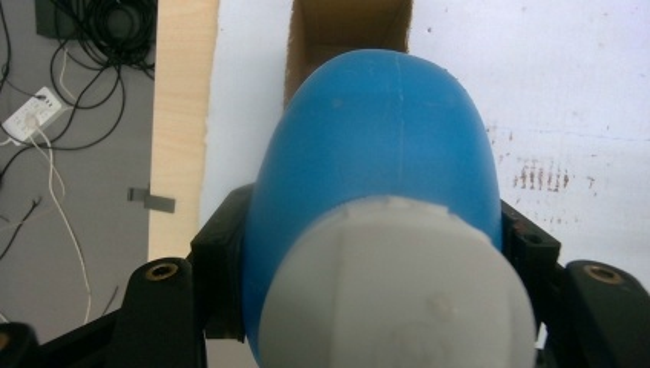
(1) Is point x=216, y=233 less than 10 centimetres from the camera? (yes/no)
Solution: yes
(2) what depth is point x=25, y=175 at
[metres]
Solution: 1.187 metres
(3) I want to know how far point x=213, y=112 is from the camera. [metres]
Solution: 0.458 metres
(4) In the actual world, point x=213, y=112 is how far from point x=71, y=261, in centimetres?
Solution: 114.9 centimetres
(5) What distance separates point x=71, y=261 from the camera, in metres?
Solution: 1.211 metres
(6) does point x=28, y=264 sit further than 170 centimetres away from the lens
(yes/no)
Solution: no
